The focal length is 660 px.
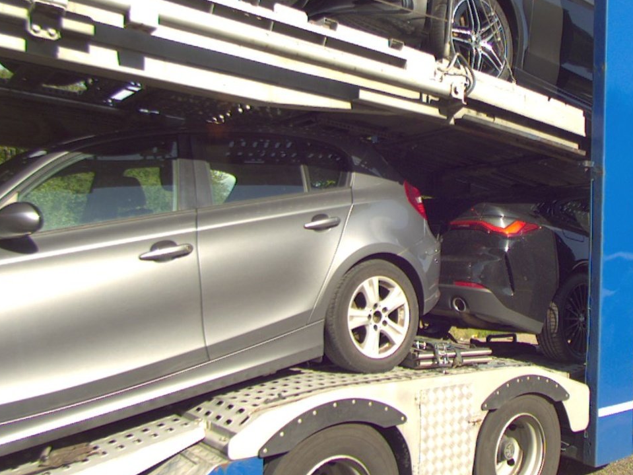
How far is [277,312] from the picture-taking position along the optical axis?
3.23 metres

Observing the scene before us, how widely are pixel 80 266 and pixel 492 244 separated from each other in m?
2.66

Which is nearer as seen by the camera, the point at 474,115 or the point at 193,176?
the point at 193,176

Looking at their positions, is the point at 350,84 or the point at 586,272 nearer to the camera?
the point at 350,84

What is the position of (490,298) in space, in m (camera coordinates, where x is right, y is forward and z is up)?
(1.20, 4.38, -0.41)

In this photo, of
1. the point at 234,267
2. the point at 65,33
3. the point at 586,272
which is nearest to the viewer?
the point at 65,33

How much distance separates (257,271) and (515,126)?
182 cm

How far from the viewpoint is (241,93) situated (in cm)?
296

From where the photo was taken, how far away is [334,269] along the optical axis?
3427mm

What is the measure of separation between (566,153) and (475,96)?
3.92 ft

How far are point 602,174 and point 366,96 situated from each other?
6.38 ft

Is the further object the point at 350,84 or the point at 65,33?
the point at 350,84

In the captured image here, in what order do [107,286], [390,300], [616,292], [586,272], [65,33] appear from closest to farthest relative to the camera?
[65,33] → [107,286] → [390,300] → [616,292] → [586,272]

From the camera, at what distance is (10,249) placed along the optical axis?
268 cm

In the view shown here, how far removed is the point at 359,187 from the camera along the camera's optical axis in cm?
365

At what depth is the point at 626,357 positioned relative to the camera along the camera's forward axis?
20.1 ft

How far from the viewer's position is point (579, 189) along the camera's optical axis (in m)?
4.82

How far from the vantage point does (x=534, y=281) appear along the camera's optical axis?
4.32 meters

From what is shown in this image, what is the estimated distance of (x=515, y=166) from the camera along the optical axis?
6.06 metres

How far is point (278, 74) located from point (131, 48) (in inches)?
25.7

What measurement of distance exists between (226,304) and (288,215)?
522mm

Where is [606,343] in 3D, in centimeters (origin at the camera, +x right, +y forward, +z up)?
(194, 417, -69)

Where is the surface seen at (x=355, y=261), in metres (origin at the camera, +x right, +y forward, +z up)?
(0.21, 3.47, -0.12)
